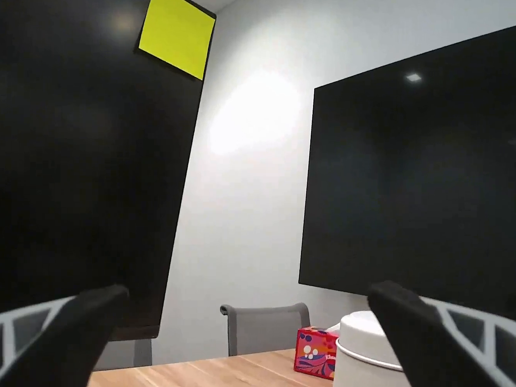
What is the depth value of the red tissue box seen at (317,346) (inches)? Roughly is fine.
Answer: Its depth is about 41 in.
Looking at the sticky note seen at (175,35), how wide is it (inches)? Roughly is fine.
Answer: I'd put it at 3 in.
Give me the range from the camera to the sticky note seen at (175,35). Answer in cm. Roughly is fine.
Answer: Roughly 38 cm.
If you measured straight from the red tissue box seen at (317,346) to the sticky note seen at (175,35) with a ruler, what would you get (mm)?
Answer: Straight line: 933 mm.
